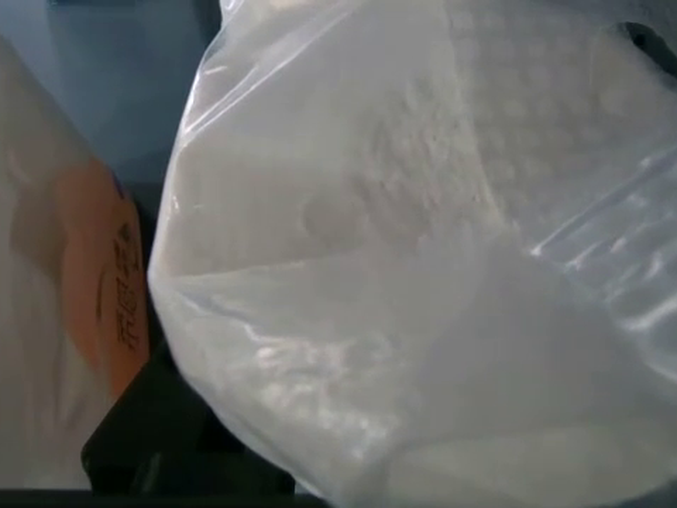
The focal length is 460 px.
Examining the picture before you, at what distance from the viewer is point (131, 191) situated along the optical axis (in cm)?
24.1

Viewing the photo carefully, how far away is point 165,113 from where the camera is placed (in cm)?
26.2

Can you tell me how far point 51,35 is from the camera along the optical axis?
28.9 cm

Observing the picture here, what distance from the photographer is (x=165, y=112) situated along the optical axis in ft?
0.862

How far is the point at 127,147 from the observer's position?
0.252 m

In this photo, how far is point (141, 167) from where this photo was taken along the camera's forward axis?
247 mm

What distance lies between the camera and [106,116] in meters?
0.262

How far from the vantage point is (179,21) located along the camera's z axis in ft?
0.971

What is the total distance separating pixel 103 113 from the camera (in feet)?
0.860
